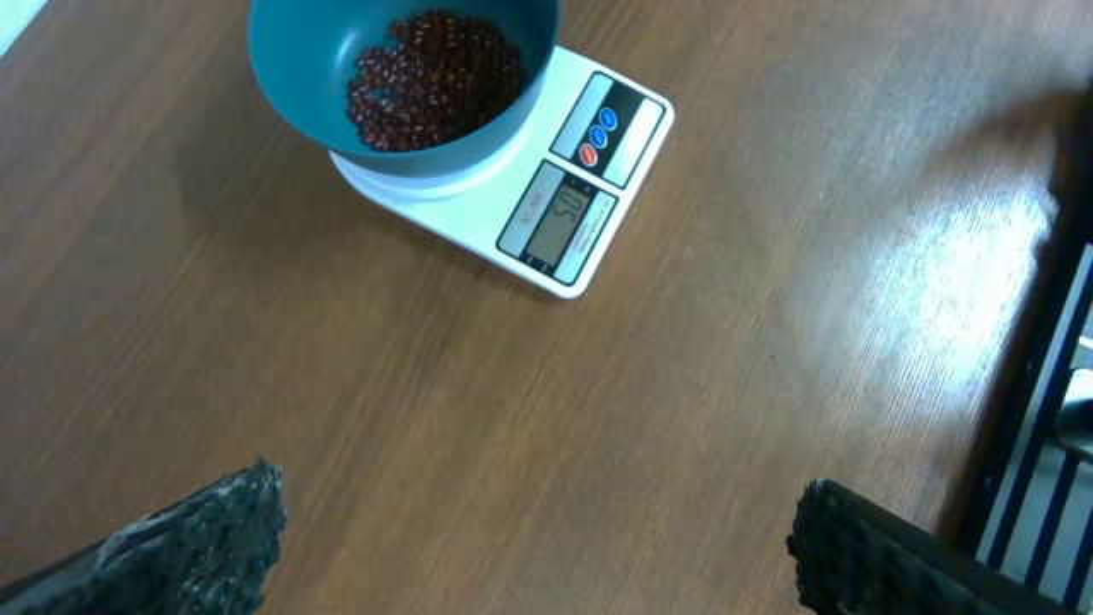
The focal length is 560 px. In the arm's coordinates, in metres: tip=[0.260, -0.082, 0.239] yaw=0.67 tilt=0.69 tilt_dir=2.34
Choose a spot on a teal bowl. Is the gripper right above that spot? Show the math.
Teal bowl: at (309, 36)
Spot straight below the gripper: (577, 458)
Offset right in the image ≈ -0.159 m
Offset up in the image ≈ 0.245 m
Image right, in the arm's axes = (cos(yaw), sin(yaw)) = (cos(0.67), sin(0.67)) = (0.784, 0.621)
Image up, in the arm's axes = (-sin(yaw), cos(yaw)) = (-0.621, 0.784)
Move = offset right × image right + offset up × image up = -0.159 × (0.784, 0.621) + 0.245 × (-0.621, 0.784) = (-0.277, 0.093) m
Goal = tip + move = (0.260, -0.082) + (-0.277, 0.093) = (-0.017, 0.011) m
Length of the move = √((-0.277)² + 0.093²) = 0.292 m
Lined up (within 0.02 m)? 0.292 ≥ 0.02, so no
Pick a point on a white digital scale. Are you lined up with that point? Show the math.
White digital scale: at (530, 207)
Spot straight below the gripper: (577, 458)
Offset right in the image ≈ -0.029 m
Offset up in the image ≈ 0.155 m
Image right, in the arm's axes = (cos(yaw), sin(yaw)) = (cos(0.67), sin(0.67)) = (0.784, 0.621)
Image up, in the arm's axes = (-sin(yaw), cos(yaw)) = (-0.621, 0.784)
Move = offset right × image right + offset up × image up = -0.029 × (0.784, 0.621) + 0.155 × (-0.621, 0.784) = (-0.119, 0.104) m
Goal = tip + move = (0.260, -0.082) + (-0.119, 0.104) = (0.141, 0.022) m
Length of the move = √((-0.119)² + 0.104²) = 0.158 m
Lined up (within 0.02 m)? 0.158 ≥ 0.02, so no
